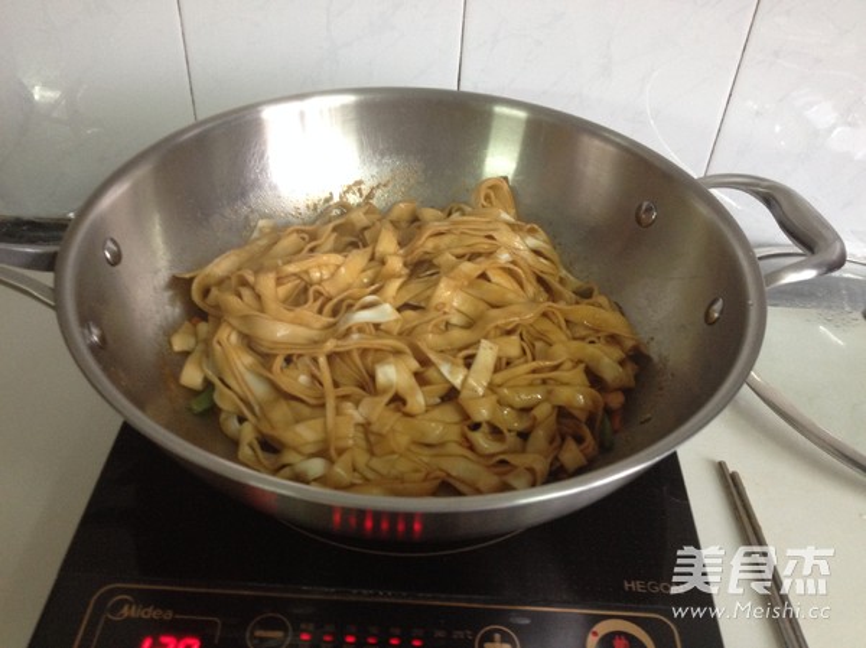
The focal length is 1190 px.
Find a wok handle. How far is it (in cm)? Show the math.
Pixel: (791, 225)
Endpoints: (719, 173), (833, 270)
Span in the image = √((833 - 719)² + (270 - 173)²) = 150 px
Actual span ≈ 6.6 cm
Depth = focal length · actual span / span in the image = 1190 · 6.6 / 150 = 52.4 cm
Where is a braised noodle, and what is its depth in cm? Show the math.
Pixel: (410, 351)
Endpoints: (172, 338), (635, 364)
Span in the image = √((635 - 172)² + (364 - 338)²) = 464 px
Actual span ≈ 21.6 cm
Depth = focal length · actual span / span in the image = 1190 · 21.6 / 464 = 55.4 cm
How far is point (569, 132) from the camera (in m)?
0.59
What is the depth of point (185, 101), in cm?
62.0
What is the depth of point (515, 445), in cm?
53.2
